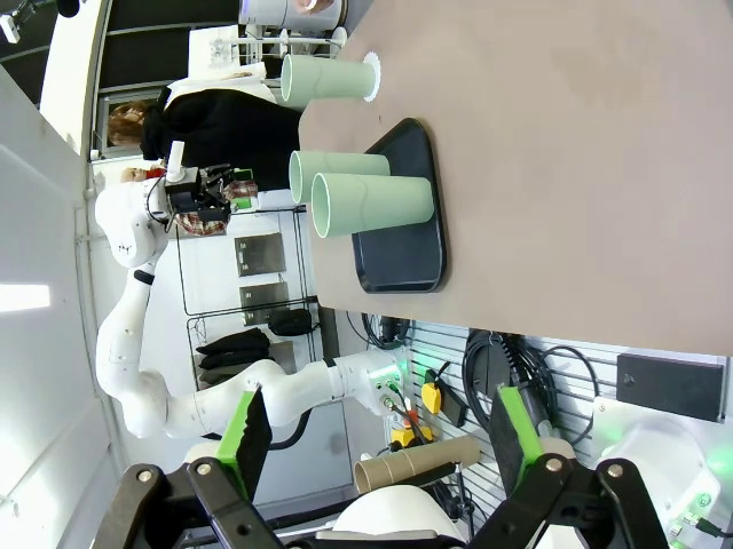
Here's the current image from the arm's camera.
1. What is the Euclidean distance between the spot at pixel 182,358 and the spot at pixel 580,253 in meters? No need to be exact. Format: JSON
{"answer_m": 4.4}
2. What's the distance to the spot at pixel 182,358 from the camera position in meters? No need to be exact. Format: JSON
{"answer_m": 4.1}
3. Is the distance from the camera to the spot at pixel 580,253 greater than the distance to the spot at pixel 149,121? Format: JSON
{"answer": false}
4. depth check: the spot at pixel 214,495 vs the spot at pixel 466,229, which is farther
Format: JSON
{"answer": "spot at pixel 466,229"}
